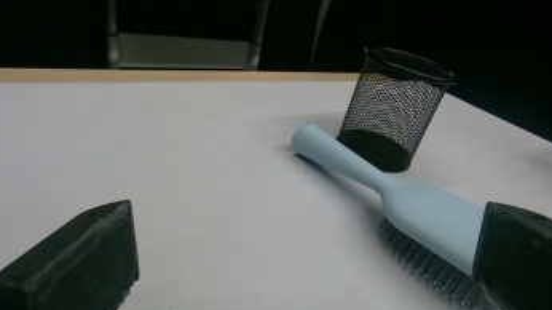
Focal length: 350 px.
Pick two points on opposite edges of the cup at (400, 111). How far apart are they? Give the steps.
True size ~ 7.5 cm
Edges: (356, 87), (426, 126)
Size in the image = sqrt((426 - 356)**2 + (126 - 87)**2) = 80 px
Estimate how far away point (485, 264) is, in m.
0.084
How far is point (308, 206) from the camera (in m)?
0.273
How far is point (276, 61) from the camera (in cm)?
207.2
